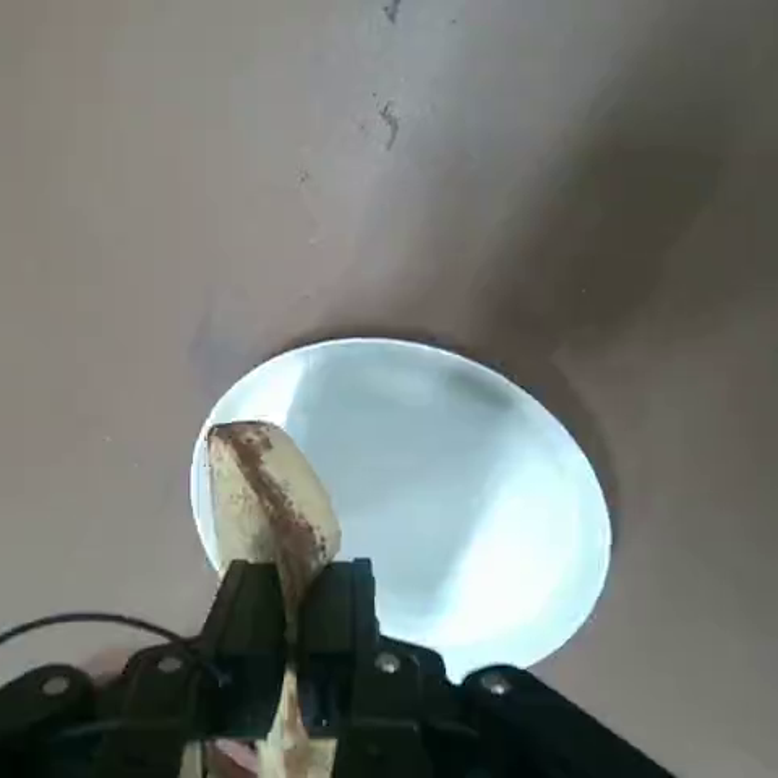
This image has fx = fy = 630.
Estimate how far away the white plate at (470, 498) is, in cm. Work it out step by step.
Physical span ≈ 18.1 cm
Edges: (217, 404), (601, 585)
Span in pixels = √((601 - 217)² + (585 - 404)²) = 425 px
Depth = focal length · physical span / span in pixels = 630 · 18.1 / 425 = 26.8 cm
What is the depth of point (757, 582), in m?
0.26
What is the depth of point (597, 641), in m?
0.29
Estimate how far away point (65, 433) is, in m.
0.33
